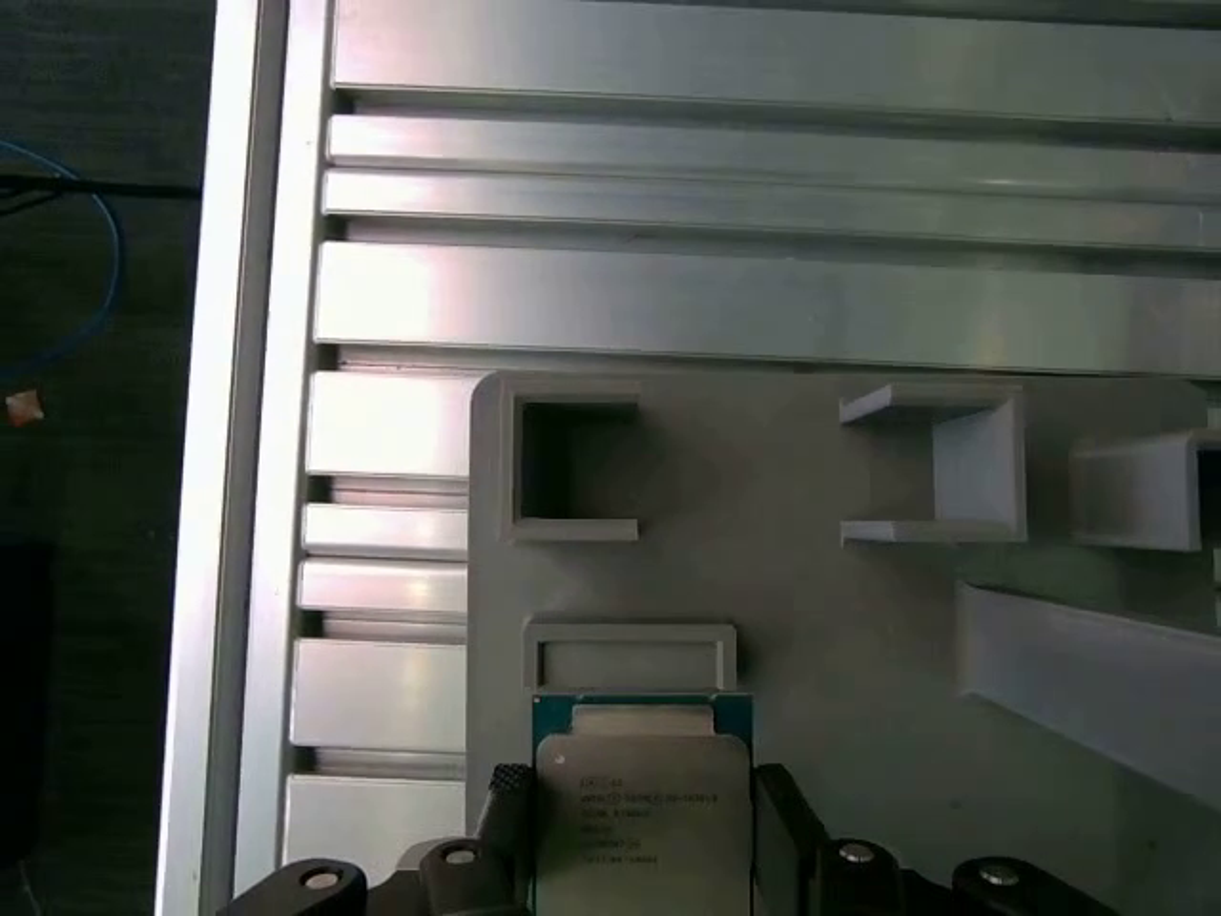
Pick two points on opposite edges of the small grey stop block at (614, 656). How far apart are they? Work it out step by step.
Physical size ≈ 5.7 cm
Edge pixels: (525, 656), (735, 656)
Apparent size = 735 - 525 = 210 px
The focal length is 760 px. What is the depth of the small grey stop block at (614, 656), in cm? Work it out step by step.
Distance = focal length * physical size / apparent size = 760 * 5.7 / 210 = 20.6 cm
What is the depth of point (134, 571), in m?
1.069
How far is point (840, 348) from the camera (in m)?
0.226
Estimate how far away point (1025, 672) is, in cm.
18.5
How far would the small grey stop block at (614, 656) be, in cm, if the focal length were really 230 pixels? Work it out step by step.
Distance = focal length * physical size / apparent size = 230 * 5.7 / 210 = 6.2 cm
